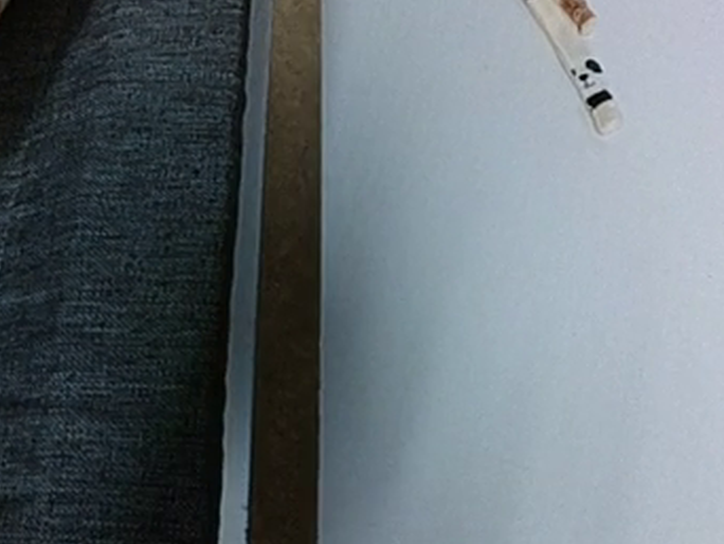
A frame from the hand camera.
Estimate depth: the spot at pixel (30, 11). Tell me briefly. About 201 millimeters.
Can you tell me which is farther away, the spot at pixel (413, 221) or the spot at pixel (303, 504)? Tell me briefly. Probably the spot at pixel (413, 221).
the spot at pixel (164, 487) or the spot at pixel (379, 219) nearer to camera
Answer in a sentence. That would be the spot at pixel (164, 487).
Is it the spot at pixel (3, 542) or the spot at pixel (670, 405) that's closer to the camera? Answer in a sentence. The spot at pixel (3, 542) is closest.
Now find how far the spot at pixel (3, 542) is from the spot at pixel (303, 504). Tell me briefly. roughly 72 millimeters
